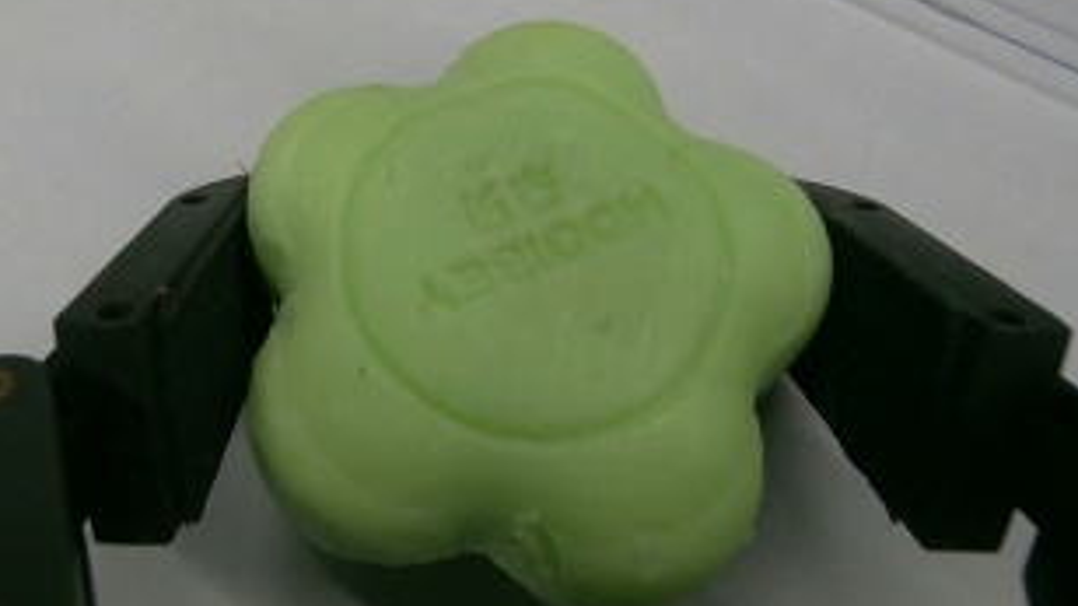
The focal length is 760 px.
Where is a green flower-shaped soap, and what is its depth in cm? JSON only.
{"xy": [547, 264], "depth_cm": 6.8}
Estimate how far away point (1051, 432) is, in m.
0.065
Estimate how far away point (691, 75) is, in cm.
13.0
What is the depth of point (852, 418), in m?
0.080
